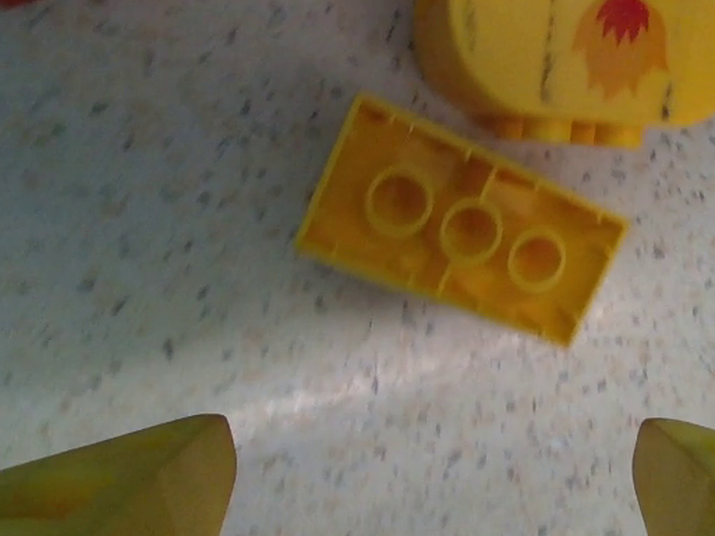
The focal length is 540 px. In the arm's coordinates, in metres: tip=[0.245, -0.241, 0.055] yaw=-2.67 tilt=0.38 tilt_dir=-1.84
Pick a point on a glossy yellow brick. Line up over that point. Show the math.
Glossy yellow brick: pixel (460, 235)
Going straight down, the gripper lands at: (387, 354)
Offset right in the picture ≈ 0.012 m
Offset up in the picture ≈ 0.033 m
Picture right, in the arm's axes = (cos(yaw), sin(yaw)) = (cos(-2.67), sin(-2.67)) = (-0.891, -0.454)
Picture up, in the arm's axes = (-sin(yaw), cos(yaw)) = (0.454, -0.891)
Move = offset right × picture right + offset up × picture up = 0.012 × (-0.891, -0.454) + 0.033 × (0.454, -0.891) = (0.004, -0.035) m
Goal = tip + move = (0.245, -0.241) + (0.004, -0.035) = (0.249, -0.276) m
Distance to move = √(0.004² + (-0.035)²) = 0.035 m
Lined up to begin with (within 0.02 m)? 0.035 ≥ 0.02, so no
